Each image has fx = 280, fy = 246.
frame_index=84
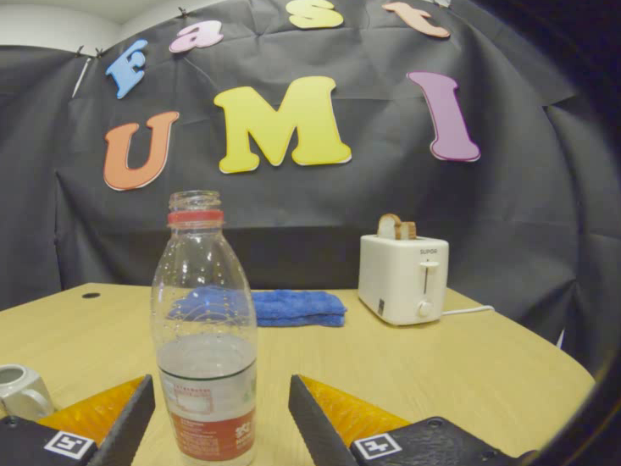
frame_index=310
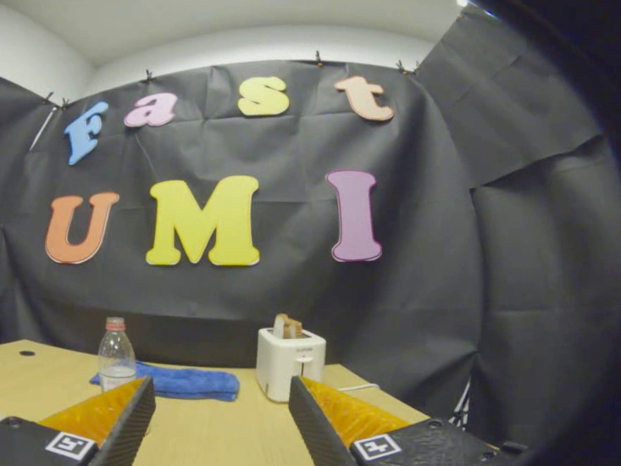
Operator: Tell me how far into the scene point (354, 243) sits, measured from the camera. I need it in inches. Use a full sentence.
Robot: Looking through the camera, point (354, 243) is about 32.5 inches away.
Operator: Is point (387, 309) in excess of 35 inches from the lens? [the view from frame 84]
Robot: No
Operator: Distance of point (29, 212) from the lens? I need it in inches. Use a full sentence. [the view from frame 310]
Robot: The camera sees point (29, 212) at a depth of 28.2 inches.
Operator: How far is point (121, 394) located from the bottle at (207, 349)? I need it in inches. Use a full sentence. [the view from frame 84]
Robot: The bottle at (207, 349) lies at a distance from point (121, 394) of about 2.1 inches.
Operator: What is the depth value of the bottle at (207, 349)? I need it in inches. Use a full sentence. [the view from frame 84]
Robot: Judging by eye, the bottle at (207, 349) is 4.8 inches from the camera.
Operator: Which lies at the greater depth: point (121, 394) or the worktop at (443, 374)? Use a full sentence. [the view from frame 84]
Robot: Comparing point (121, 394) with the worktop at (443, 374), the object at greater depth is the worktop at (443, 374).
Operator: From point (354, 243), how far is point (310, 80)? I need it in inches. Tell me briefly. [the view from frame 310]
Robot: Straight-line distance, point (354, 243) to point (310, 80): 31.2 inches.
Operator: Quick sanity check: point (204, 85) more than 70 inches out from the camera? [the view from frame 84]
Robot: No
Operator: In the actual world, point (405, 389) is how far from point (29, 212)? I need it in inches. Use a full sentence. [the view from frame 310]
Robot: The Euclidean distance from point (405, 389) to point (29, 212) measures 64.1 inches.
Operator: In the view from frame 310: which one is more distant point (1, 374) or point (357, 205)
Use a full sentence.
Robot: Checking point (1, 374) against point (357, 205), the farther from the camera turns out to be point (357, 205).
